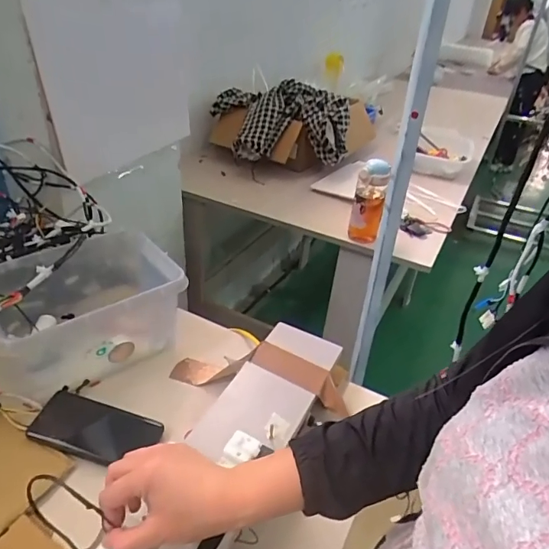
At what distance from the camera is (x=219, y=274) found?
1.82 m

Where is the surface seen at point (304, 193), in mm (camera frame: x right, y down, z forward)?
(92, -246, 1392)

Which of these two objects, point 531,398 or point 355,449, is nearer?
point 531,398

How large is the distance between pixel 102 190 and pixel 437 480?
1.06m

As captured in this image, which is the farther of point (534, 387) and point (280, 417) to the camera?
point (280, 417)

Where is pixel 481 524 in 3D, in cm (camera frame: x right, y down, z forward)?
(10.5, 12.7, 23.2)

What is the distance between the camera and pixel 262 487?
0.40m

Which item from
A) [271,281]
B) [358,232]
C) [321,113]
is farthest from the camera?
[271,281]

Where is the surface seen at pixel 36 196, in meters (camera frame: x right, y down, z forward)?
(-0.504, -0.166, 0.966)

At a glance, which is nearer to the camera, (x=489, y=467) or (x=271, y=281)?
(x=489, y=467)

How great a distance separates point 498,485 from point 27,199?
99.0 cm

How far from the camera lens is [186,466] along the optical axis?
1.321 feet

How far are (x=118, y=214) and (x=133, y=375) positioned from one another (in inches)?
25.98

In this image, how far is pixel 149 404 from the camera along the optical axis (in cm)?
66.2

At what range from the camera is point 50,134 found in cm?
86.9

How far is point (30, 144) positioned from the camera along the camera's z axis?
0.89 meters

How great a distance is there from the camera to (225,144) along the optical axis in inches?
63.82

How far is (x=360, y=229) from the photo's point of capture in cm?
115.8

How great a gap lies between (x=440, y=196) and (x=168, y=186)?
0.86 meters

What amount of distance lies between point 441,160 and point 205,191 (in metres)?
0.90

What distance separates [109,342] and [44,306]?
0.21 m

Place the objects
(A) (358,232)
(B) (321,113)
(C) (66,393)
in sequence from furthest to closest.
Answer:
(B) (321,113)
(A) (358,232)
(C) (66,393)

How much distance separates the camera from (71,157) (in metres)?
1.05
